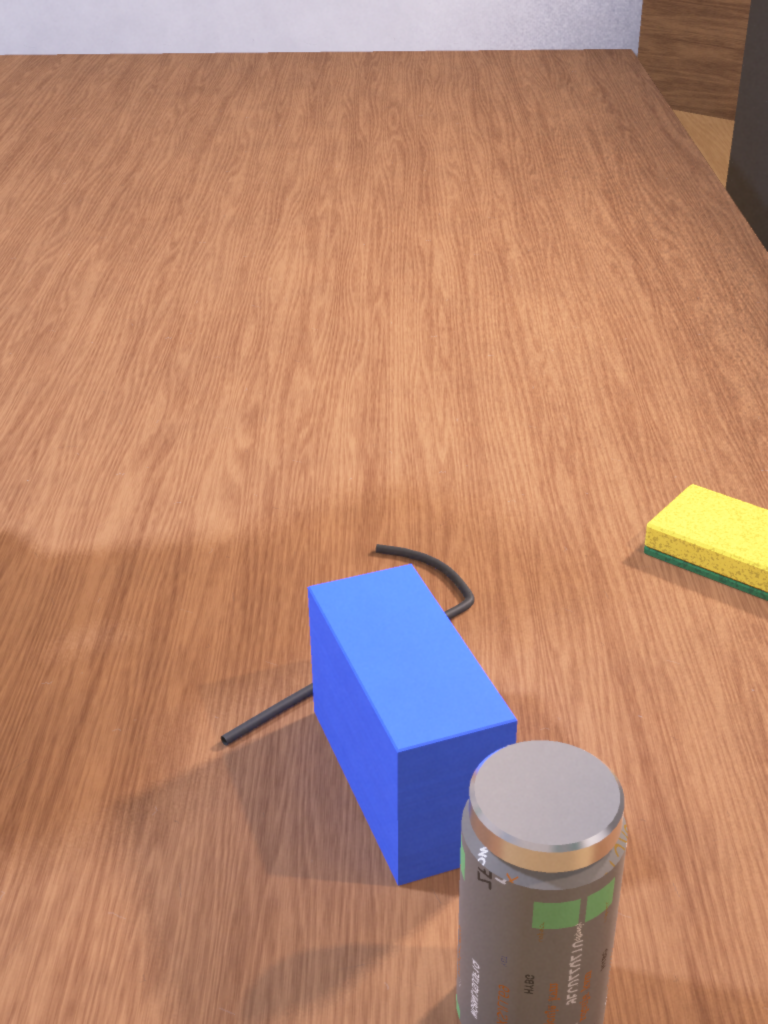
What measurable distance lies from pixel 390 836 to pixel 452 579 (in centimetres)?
25.8

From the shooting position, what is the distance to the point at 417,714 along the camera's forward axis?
623mm

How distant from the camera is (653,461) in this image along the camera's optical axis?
101.1 cm

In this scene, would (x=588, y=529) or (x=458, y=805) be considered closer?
(x=458, y=805)

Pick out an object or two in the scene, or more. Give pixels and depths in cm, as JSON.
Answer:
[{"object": "block", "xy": [403, 712], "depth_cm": 62.5}]

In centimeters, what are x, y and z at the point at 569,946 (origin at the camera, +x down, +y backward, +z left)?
(17.6, -51.6, -7.5)

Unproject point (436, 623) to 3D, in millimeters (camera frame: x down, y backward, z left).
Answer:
(60, -684, -28)

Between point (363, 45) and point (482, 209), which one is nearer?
point (482, 209)

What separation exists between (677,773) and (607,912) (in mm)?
213

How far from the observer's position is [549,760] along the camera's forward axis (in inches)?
20.80

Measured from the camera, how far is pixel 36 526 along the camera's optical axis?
94.1cm

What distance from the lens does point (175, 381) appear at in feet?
3.736

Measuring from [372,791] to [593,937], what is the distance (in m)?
0.173

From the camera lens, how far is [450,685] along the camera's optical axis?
2.104 feet

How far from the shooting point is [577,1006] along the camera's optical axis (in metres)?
0.540

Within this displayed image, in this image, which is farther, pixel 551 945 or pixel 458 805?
pixel 458 805

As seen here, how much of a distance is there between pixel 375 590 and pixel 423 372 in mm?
472

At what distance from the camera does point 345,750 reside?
0.705 metres
